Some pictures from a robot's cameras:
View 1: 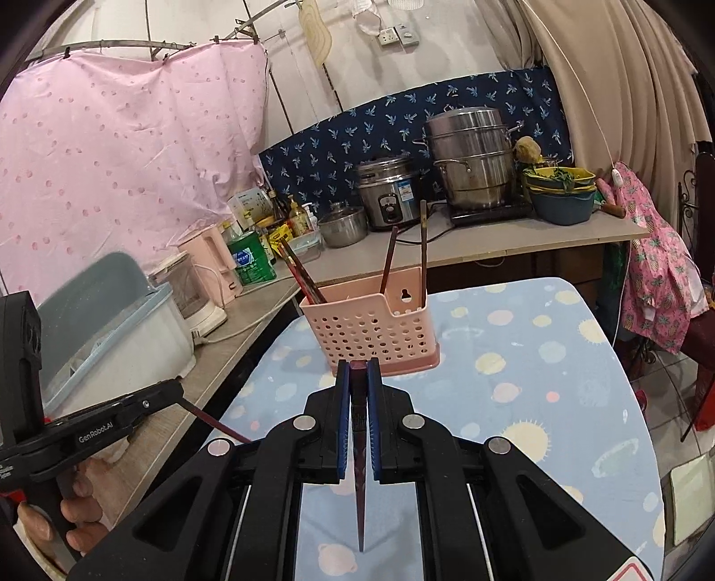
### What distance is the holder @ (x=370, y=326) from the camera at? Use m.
0.394 metres

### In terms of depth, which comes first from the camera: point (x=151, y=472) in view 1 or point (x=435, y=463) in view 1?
Point (x=435, y=463) in view 1

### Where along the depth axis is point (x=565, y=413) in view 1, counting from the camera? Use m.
0.249 metres

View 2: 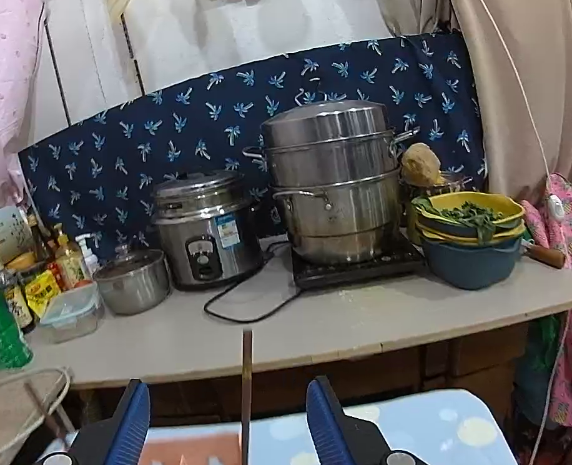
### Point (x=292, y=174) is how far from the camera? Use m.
0.775 metres

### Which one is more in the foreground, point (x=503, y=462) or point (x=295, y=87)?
Point (x=503, y=462)

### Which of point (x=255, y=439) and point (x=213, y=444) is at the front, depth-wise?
Point (x=213, y=444)

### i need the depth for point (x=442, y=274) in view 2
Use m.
0.743 metres

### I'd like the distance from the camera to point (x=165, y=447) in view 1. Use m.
0.325 metres

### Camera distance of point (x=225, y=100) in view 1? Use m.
0.883 metres

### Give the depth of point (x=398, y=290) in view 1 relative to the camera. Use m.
0.424 metres

